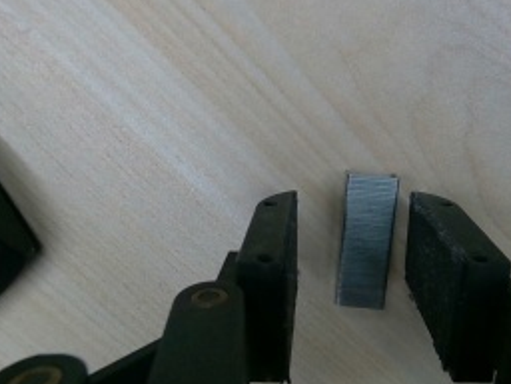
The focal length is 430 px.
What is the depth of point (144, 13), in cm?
10.9
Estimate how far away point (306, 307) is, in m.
0.123
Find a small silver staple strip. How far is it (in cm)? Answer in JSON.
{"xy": [372, 189], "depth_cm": 10.6}
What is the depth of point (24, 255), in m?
0.113
